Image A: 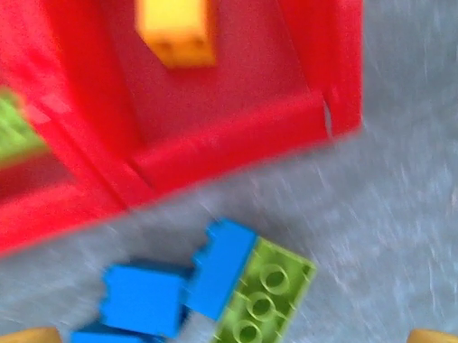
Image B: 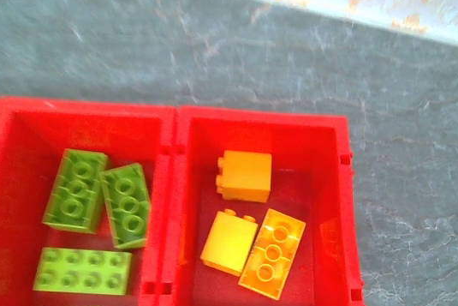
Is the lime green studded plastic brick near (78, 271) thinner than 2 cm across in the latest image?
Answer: No.
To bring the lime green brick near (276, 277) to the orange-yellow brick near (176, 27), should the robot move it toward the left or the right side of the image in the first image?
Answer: left
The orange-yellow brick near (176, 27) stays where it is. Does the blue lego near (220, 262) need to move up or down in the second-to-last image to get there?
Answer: up
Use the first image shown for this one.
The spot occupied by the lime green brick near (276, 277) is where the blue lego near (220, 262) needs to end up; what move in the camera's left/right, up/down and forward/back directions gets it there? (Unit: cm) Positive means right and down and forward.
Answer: 2.9, 1.0, 1.4
